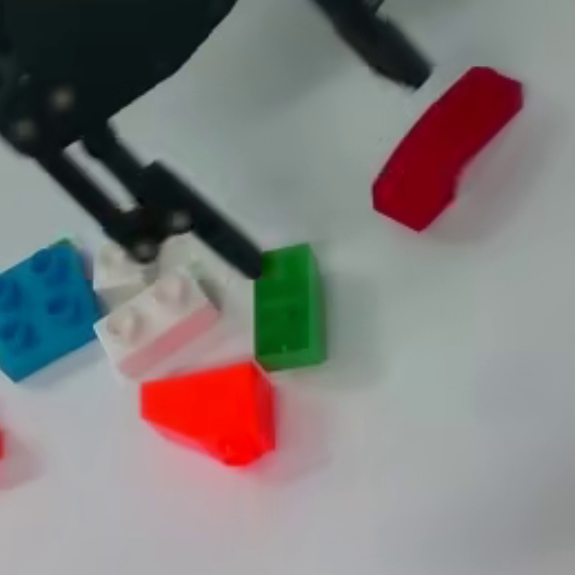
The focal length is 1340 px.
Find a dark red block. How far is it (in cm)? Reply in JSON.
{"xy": [447, 147], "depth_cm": 35.4}
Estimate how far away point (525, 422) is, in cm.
31.8
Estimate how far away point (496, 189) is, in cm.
35.3
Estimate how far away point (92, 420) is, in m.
0.367
